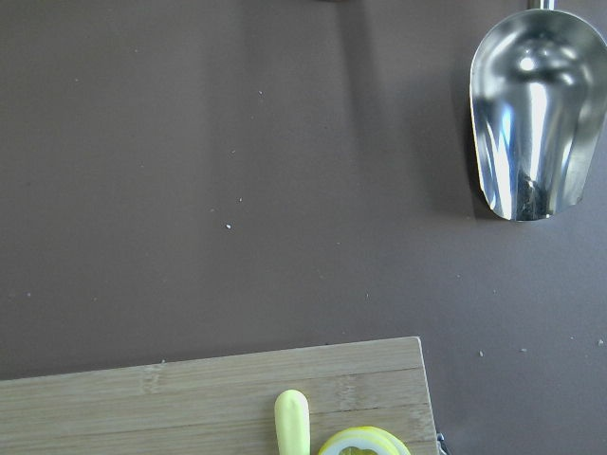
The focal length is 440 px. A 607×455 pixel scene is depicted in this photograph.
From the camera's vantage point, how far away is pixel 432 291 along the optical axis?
1.050 ft

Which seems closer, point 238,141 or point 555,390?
point 555,390

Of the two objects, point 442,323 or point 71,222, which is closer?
point 442,323

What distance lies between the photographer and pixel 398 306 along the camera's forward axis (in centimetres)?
32.0

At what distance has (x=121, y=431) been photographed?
29.9 centimetres

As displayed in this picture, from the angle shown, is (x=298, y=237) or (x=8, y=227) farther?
(x=8, y=227)

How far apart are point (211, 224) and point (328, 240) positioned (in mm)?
94

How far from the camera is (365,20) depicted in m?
0.38

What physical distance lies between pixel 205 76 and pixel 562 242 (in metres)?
0.32

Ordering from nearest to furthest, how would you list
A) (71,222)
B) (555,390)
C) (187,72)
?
(555,390) < (71,222) < (187,72)

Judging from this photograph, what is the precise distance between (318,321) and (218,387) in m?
0.08

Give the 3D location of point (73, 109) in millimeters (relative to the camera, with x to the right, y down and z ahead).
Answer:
(-204, -103, 387)

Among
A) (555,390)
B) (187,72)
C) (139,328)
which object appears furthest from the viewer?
(187,72)

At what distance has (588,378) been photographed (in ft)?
0.97

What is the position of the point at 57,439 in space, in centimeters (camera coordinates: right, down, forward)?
(-17.1, 14.8, 30.2)

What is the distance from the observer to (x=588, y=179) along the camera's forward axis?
330 millimetres

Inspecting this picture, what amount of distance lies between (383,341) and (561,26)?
0.26 metres

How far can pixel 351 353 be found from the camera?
0.30 m

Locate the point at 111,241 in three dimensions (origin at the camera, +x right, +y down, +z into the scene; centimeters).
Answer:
(-15.5, 1.2, 35.3)

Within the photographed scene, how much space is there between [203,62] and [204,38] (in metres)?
0.02

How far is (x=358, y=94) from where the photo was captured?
365mm

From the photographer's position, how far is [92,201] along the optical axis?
0.36 metres

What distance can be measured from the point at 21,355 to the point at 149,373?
0.11 meters
